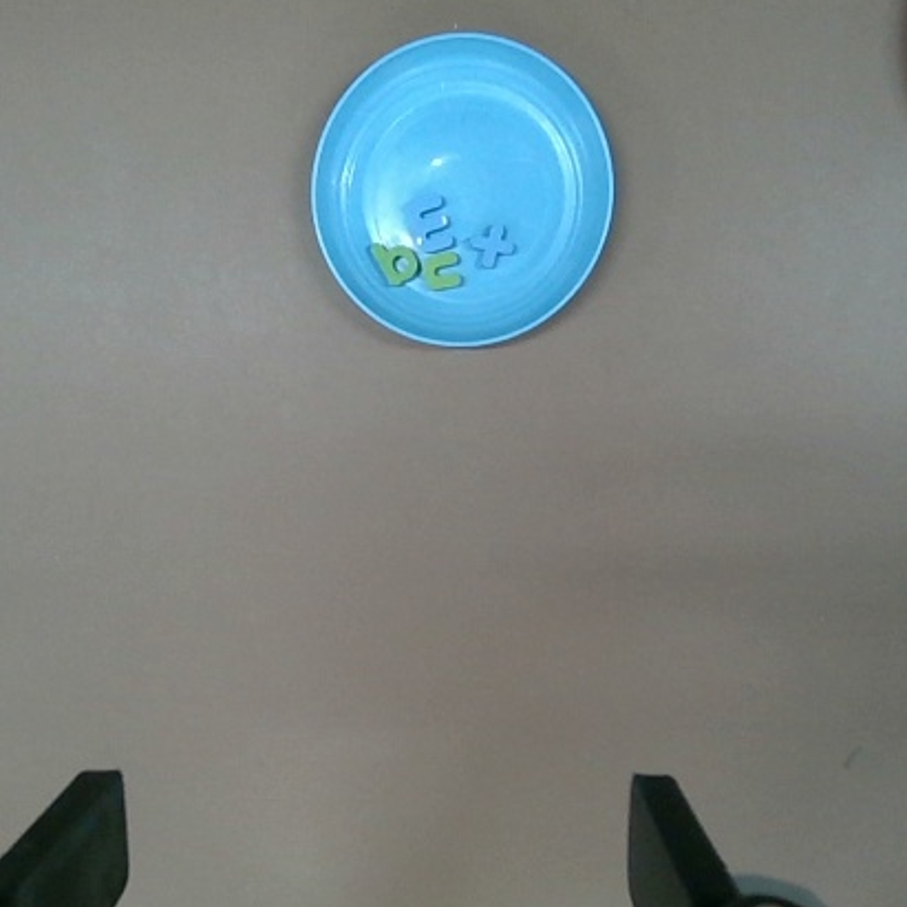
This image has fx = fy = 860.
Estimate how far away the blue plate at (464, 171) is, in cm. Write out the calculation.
True size ≈ 19.9 cm
Edges: (462, 34), (462, 345)
Apparent size = 345 - 34 = 311 px
Distance = focal length * true size / apparent size = 860 * 19.9 / 311 = 55.0 cm
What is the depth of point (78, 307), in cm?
61.1
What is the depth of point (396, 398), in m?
0.61
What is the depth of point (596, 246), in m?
0.57
